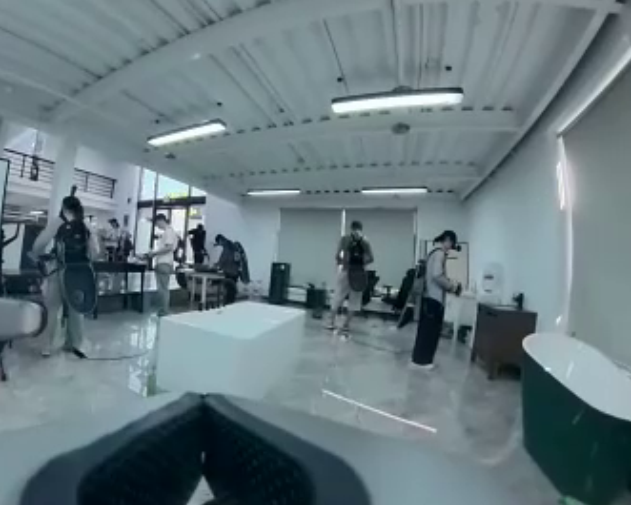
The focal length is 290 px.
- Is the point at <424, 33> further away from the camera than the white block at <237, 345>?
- Yes.
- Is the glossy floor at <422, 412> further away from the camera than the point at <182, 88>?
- No.
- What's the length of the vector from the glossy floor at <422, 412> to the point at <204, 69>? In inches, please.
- Best guess: 144.3 inches.
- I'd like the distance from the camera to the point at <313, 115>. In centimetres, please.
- It's about 354.9 centimetres away.
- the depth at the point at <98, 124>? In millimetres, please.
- I'd estimate 3035 millimetres.
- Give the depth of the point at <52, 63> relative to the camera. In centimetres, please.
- It's about 171.5 centimetres away.
